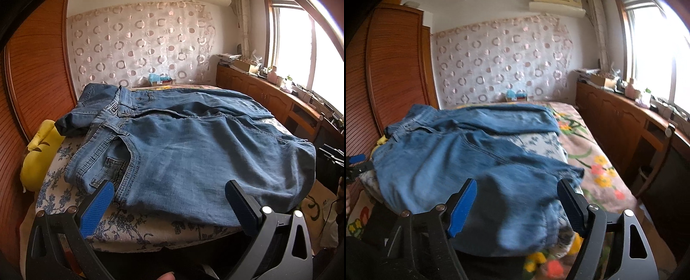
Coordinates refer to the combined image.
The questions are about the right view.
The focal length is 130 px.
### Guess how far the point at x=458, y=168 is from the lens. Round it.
It's 0.2 meters away.

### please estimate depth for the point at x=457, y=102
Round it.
2.1 meters, roughly.

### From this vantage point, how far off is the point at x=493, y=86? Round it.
Somewhere near 2.0 meters.

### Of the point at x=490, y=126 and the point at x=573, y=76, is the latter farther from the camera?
Yes

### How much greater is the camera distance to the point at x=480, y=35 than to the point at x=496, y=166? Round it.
I'd say 1.3 meters.

